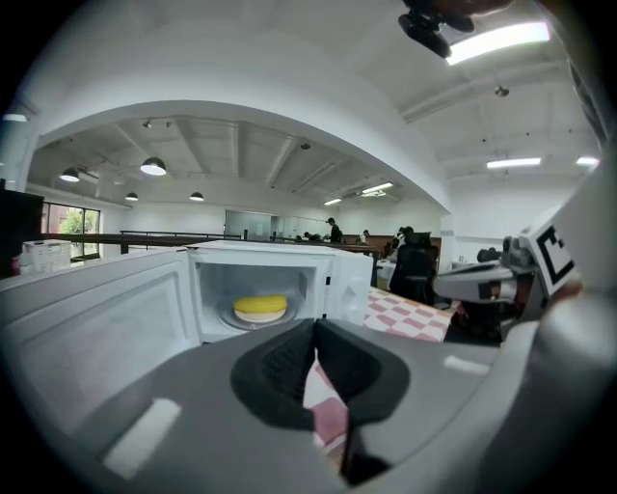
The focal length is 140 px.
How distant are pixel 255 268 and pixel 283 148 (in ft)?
12.798

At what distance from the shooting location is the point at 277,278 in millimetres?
592

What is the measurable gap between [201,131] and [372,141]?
361.9cm

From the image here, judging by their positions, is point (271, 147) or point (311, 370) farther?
point (271, 147)

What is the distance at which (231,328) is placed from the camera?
1.038 feet

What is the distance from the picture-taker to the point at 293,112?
1.116m

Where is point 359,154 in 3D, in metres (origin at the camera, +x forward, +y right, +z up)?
(1.639, 0.627, 1.186)

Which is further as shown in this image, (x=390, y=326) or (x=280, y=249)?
(x=390, y=326)

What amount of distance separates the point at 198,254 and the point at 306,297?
31.1 cm

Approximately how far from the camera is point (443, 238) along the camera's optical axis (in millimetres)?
3737

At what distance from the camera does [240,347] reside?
0.057 meters

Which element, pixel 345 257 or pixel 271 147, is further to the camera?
pixel 271 147

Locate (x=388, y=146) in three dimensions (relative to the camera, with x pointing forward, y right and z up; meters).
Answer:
(1.781, 1.187, 1.523)

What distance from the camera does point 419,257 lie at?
4.216ft

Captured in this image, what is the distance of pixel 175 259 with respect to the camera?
0.209 m

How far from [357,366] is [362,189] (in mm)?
5347

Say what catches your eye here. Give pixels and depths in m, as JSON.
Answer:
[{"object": "corn", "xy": [260, 304], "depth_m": 0.396}]

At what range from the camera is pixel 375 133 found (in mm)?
1638
